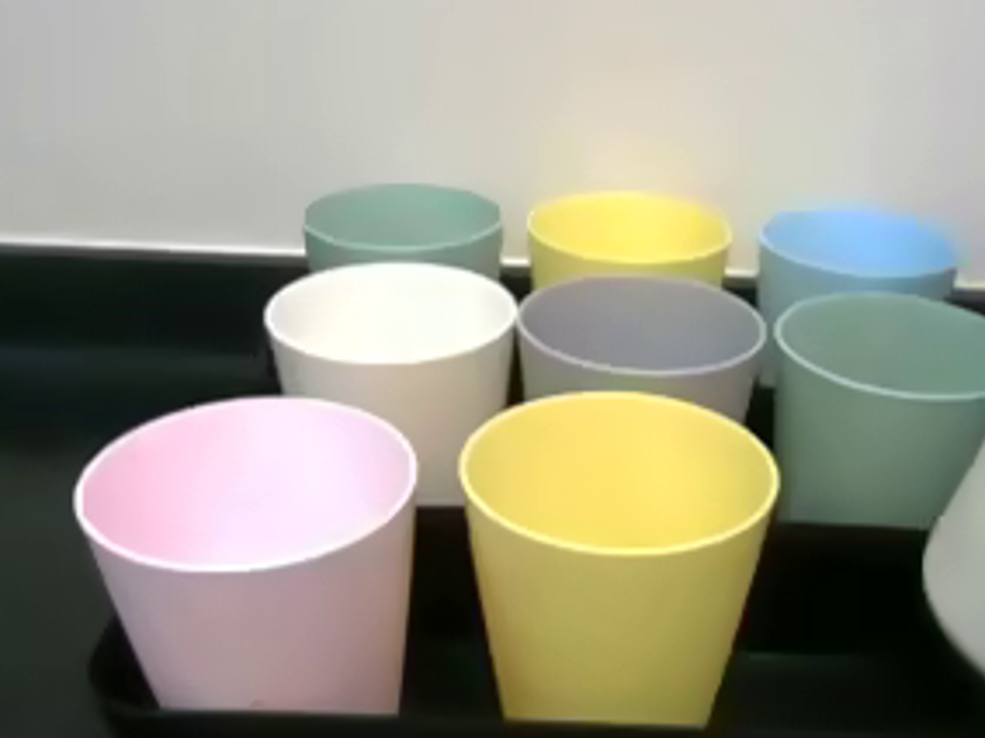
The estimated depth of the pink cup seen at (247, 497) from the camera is 29.8 centimeters.
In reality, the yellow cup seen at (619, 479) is 6.5 centimeters wide.
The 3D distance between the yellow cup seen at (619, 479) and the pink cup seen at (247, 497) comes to 9.9 centimeters.
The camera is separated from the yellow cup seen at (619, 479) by 31.0 centimeters.
